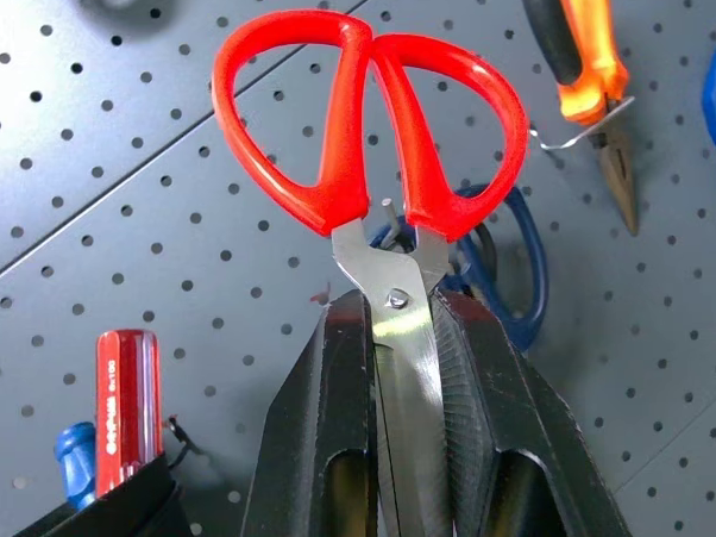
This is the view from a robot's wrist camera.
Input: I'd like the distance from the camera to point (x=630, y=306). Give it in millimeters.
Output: 275
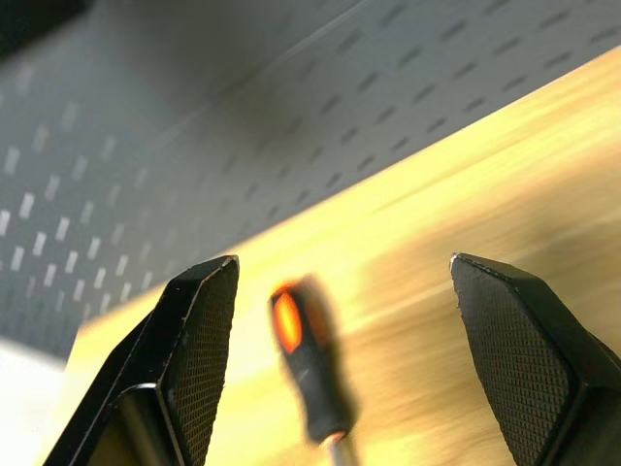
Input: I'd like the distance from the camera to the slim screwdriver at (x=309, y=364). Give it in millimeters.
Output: 198
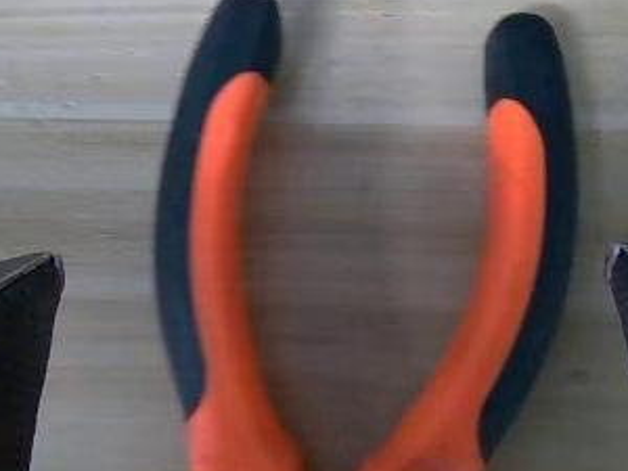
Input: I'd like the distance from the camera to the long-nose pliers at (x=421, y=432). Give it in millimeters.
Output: 117
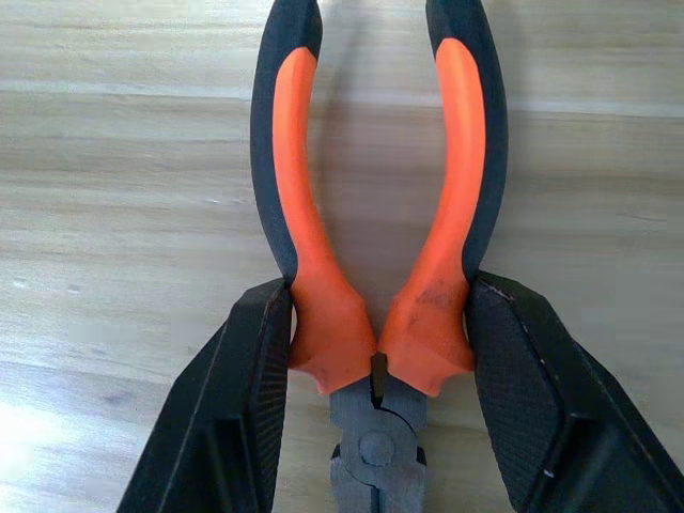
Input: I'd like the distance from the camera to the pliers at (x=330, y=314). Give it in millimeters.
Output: 90
